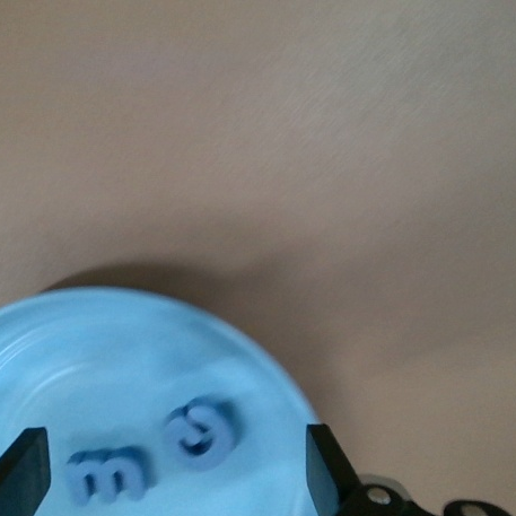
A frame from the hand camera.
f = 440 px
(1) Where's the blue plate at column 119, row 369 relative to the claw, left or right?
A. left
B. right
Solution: A
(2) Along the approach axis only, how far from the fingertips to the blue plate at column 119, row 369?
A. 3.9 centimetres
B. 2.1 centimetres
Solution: A
